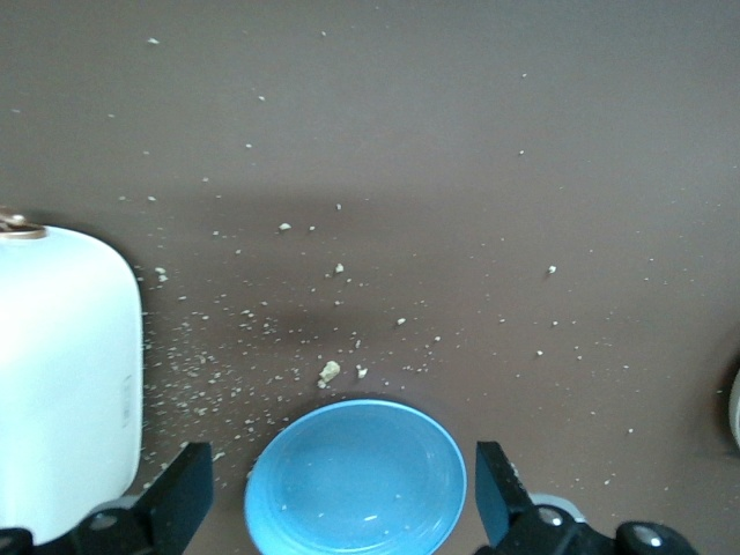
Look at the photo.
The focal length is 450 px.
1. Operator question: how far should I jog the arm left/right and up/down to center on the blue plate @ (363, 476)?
Right by 0.0 in; down by 5.5 in
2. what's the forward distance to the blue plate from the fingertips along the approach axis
9.3 in
